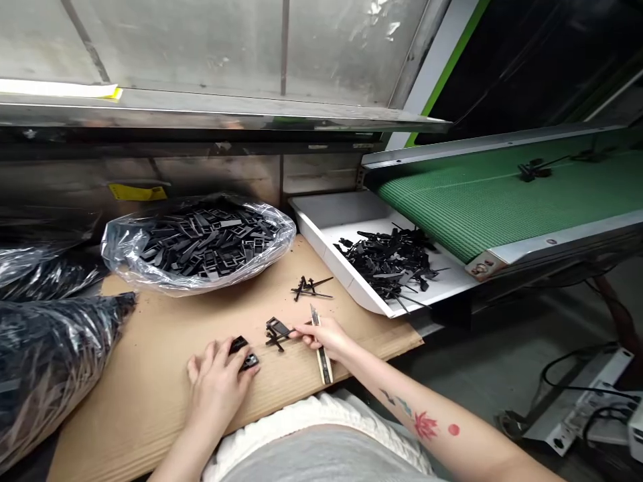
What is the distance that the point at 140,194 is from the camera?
41.9 centimetres

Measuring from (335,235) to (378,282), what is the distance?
285 mm

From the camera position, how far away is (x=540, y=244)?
1.208 feet

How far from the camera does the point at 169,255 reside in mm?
343

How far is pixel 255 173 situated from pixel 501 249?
0.53 meters

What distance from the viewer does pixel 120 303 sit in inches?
14.78

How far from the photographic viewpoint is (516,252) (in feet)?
1.16

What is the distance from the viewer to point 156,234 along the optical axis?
1.229 feet

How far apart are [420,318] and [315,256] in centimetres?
30.0

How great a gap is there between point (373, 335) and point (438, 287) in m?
0.20

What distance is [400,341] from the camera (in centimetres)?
41.4

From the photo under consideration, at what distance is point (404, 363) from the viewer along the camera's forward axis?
3.574 feet

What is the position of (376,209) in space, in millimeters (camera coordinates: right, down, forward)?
(195, -152, 777)

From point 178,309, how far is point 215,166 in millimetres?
403

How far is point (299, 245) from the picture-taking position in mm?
597

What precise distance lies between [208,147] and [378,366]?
22.59 inches

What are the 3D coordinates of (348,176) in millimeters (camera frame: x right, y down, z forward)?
(79, -259, 644)

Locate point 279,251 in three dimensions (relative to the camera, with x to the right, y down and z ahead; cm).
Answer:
(-8.4, 2.8, 41.3)
